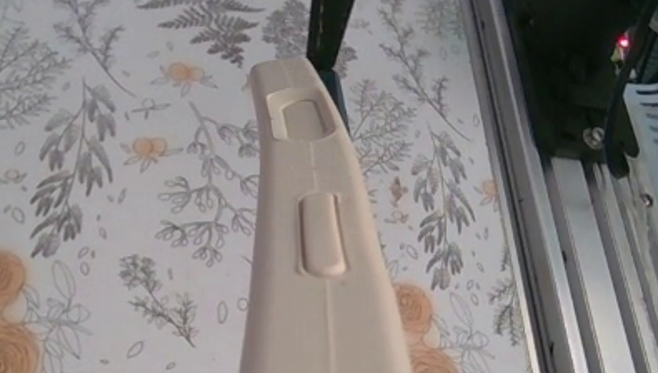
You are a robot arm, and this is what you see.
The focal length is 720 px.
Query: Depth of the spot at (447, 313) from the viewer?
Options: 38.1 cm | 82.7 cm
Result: 38.1 cm
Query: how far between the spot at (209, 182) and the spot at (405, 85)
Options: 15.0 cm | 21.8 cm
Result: 15.0 cm
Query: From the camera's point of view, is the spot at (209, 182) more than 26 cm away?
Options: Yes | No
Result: Yes
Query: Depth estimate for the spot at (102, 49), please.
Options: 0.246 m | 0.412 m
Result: 0.412 m
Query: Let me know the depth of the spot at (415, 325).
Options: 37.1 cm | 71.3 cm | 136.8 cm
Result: 37.1 cm
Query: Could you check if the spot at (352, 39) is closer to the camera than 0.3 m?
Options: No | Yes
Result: No
